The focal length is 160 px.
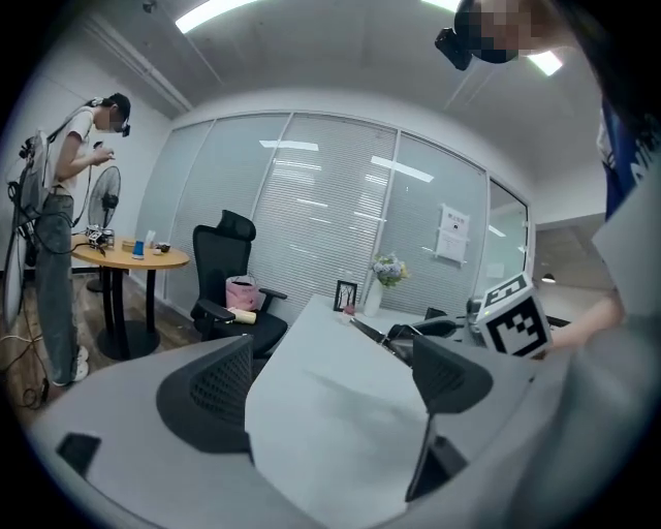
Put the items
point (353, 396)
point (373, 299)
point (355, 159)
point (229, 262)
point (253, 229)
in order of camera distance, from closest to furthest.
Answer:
point (353, 396) → point (373, 299) → point (229, 262) → point (253, 229) → point (355, 159)

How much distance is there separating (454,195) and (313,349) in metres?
1.69

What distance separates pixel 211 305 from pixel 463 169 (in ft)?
7.59

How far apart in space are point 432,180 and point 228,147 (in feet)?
6.72

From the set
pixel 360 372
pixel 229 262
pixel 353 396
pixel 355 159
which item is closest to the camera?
pixel 353 396

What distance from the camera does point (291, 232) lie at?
122.5cm

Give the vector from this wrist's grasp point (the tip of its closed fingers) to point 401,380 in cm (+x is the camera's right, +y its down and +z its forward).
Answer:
(15.4, 22.3, 19.5)

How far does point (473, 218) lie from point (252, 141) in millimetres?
2306

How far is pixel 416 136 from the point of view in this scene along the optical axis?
1.16 metres

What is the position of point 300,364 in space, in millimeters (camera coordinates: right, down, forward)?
(-73, 219, 307)

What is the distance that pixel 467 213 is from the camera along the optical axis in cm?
118.3

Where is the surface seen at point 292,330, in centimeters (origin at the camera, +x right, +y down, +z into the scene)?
(-12.5, 20.1, 45.4)

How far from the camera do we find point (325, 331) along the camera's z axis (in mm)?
505

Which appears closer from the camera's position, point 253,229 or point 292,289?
point 253,229

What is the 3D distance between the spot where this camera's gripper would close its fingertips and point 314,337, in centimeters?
37.9

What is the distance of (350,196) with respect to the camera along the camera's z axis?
1.21 metres

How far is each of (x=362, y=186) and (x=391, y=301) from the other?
97.9 cm

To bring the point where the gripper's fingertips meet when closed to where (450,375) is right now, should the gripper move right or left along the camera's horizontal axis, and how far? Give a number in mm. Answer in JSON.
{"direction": "right", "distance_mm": 40}

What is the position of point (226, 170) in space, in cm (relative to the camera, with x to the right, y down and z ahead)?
(-104.9, -92.8, 122.9)

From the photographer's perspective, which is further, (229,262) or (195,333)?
(195,333)

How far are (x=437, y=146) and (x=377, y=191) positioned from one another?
0.89 m

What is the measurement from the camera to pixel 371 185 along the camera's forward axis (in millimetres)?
1201

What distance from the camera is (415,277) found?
1212mm

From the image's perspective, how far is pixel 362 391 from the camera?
10.19 inches

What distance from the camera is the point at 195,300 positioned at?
1260mm

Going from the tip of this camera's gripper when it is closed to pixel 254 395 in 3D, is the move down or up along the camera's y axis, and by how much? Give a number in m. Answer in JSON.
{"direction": "down", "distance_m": 0.155}

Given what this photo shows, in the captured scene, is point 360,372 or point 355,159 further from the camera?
point 355,159
